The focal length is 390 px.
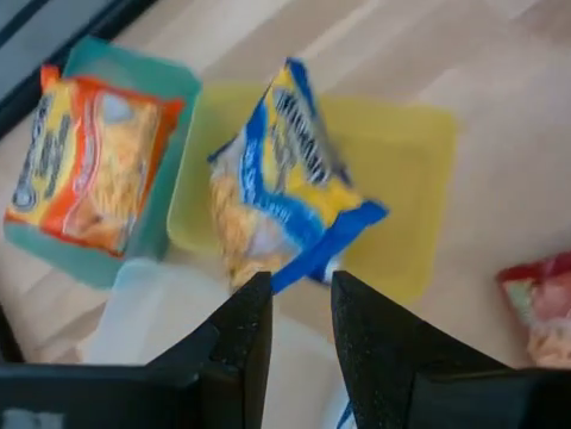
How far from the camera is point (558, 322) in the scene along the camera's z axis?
0.257m

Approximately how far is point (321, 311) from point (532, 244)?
16.6 centimetres

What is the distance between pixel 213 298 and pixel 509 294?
231 mm

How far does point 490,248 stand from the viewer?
0.300 metres

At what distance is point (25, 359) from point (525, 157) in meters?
0.486

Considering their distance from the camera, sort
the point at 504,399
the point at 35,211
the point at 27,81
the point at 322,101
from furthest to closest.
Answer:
the point at 27,81
the point at 322,101
the point at 35,211
the point at 504,399

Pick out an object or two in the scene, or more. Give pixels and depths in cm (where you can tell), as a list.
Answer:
- orange packet (89, 150): 28.8 cm
- green container (137, 66): 30.7 cm
- blue-and-yellow noodle packet (284, 179)

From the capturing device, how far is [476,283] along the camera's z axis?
0.300 m

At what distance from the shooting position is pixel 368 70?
0.335m

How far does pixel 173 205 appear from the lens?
29.0cm

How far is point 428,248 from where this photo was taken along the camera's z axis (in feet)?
1.014

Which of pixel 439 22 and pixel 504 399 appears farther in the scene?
pixel 439 22

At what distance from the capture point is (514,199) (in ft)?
0.988

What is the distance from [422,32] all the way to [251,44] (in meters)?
0.150

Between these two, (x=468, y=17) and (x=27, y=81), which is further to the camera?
(x=27, y=81)

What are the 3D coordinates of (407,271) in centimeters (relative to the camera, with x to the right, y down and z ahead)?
(9.6, 4.5, 31.0)

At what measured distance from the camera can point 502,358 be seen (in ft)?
0.952

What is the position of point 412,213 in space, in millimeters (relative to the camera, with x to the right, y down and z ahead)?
(101, 0, 314)
